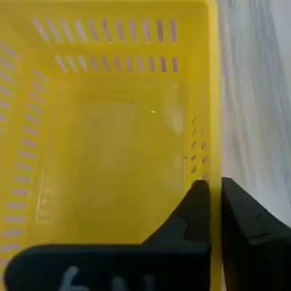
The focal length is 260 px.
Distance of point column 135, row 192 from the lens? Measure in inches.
around 6.5 in

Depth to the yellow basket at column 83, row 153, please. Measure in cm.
around 17.8 cm

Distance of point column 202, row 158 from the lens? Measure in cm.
around 11.6 cm

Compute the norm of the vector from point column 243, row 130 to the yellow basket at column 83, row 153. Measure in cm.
around 10.3 cm

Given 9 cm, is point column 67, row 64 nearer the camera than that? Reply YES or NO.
NO

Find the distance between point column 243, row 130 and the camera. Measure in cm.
around 14.6 cm

